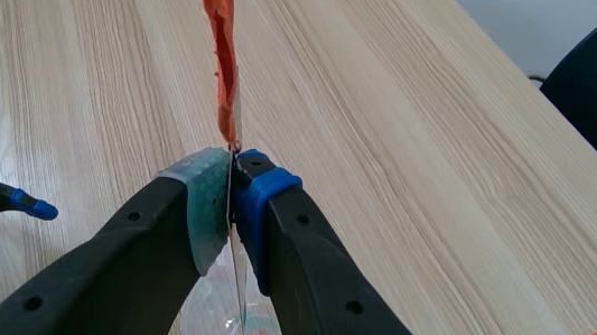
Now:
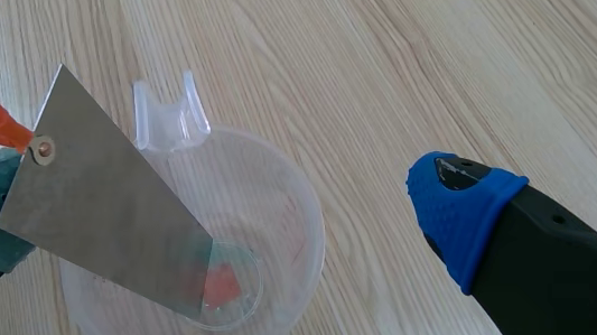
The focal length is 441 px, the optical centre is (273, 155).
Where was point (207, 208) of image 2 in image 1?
[249, 292]
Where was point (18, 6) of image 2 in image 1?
[110, 143]
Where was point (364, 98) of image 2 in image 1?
[353, 211]
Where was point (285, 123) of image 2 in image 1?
hidden
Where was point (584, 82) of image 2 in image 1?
[506, 196]
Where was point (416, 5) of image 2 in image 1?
[389, 139]
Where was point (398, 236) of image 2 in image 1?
hidden
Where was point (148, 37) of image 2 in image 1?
hidden
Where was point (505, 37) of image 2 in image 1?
[451, 163]
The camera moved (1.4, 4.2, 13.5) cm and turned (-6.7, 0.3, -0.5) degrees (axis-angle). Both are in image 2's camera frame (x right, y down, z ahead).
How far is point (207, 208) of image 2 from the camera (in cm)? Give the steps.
In image 1: (249, 292)
Lens distortion: small
Without the rotation = (249, 292) rotated by (6.7, -0.3, 0.5) degrees = (246, 237)
Shift in x = 246 − 207 = 39 px
Pixels from centre = 246 − 273 = -27 px
Depth = (focal length × move right − pixels from centre × move ahead) / shift = (441 × 1.4 − (-27) × 13.5) / 39 = (617.4 − (-364.5)) / 39 = 981.9 / 39 = 25.2 cm
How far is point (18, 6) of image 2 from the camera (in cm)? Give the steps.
In image 1: (110, 143)
Lens distortion: small
Without the rotation = (110, 143) rotated by (6.7, -0.3, 0.5) degrees = (106, 89)
Shift in x = 106 − 18 = 88 px
Pixels from centre = 106 − 273 = -167 px
Depth = (focal length × move right − pixels from centre × move ahead) / shift = (441 × 1.4 − (-167) × 13.5) / 88 = (617.4 − (-2254.5)) / 88 = 2871.9 / 88 = 32.6 cm
